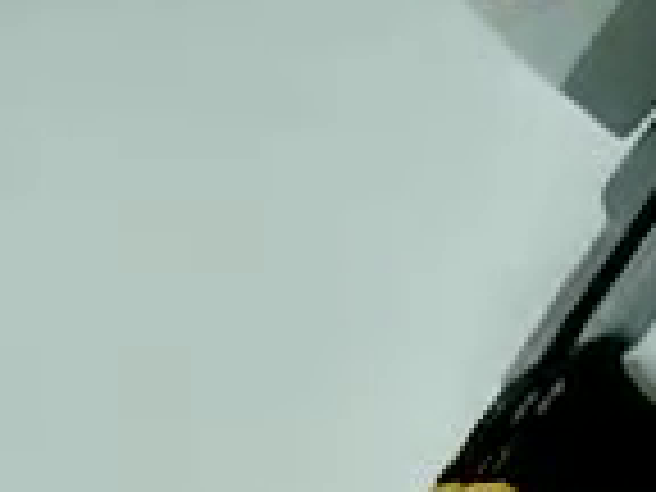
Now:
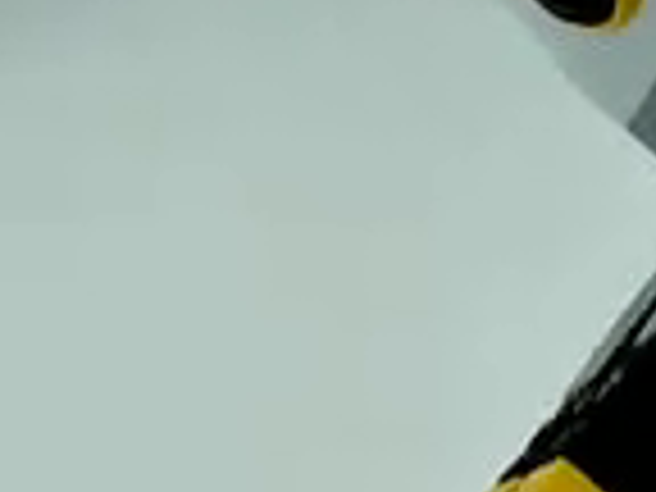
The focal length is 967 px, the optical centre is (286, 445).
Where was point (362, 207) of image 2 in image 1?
[227, 149]
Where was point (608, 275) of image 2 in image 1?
[503, 209]
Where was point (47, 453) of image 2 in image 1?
out of view
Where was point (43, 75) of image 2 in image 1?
out of view
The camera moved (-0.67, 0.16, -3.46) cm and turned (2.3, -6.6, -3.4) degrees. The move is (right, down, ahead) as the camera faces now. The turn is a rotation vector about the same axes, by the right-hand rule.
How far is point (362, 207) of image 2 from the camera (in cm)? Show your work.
Match in image 1: (227, 149)
Lens distortion: too large to triangulate
Depth ≈ 37.9 cm
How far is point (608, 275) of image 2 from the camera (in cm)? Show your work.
Match in image 1: (503, 209)
Lens distortion: too large to triangulate
Depth ≈ 32.3 cm
